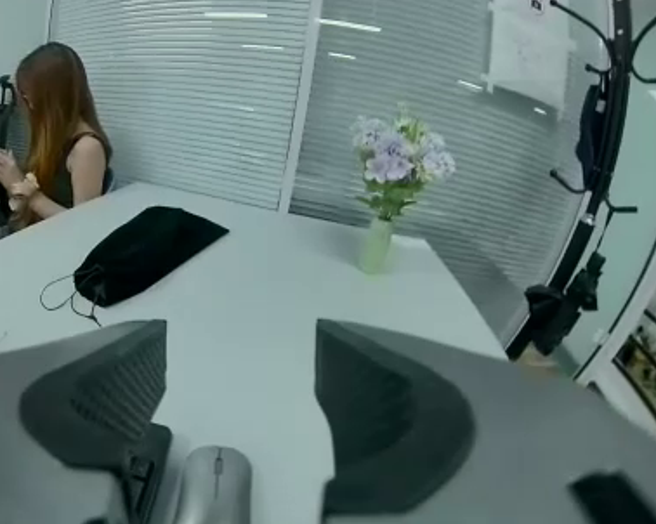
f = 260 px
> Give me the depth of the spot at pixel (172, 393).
25.3 centimetres
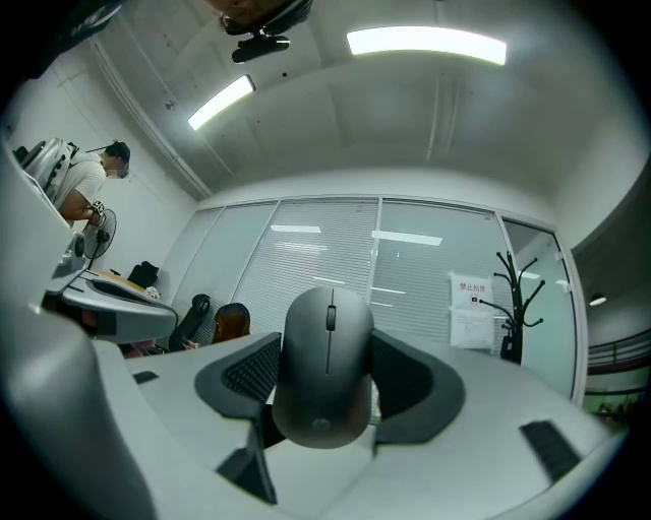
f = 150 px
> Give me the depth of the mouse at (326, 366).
7.6 centimetres
